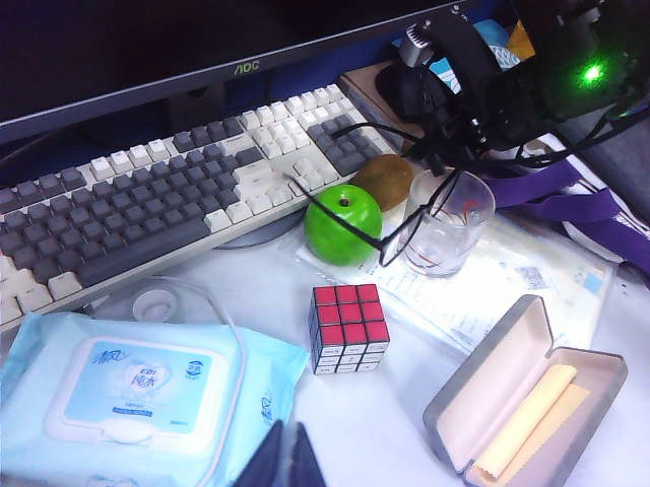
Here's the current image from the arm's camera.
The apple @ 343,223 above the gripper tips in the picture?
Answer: Yes.
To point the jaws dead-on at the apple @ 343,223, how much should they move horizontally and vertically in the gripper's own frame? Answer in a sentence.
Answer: Go 15 mm right and 113 mm down.
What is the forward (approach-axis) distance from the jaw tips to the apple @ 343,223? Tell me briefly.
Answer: Looks like 323 mm.
